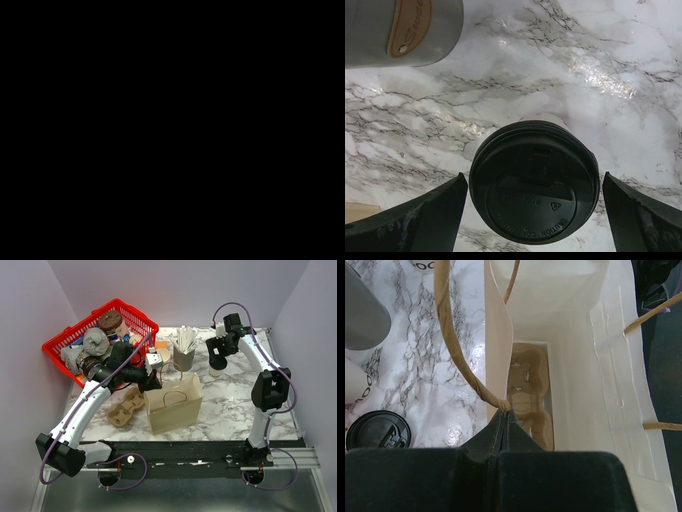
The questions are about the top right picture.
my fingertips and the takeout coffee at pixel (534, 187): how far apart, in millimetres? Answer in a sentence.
The straight-line distance between the gripper tips and the takeout coffee at pixel (534, 187) is 9 mm.
